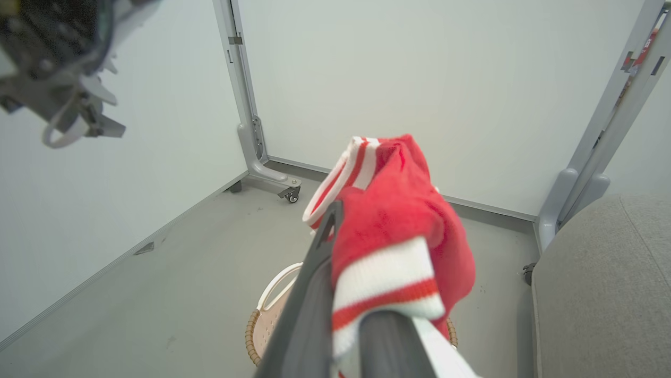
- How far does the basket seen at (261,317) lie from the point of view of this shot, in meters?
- approx. 0.425 meters
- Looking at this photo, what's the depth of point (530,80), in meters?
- approx. 0.560 meters
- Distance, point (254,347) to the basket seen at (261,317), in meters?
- approx. 0.049 meters
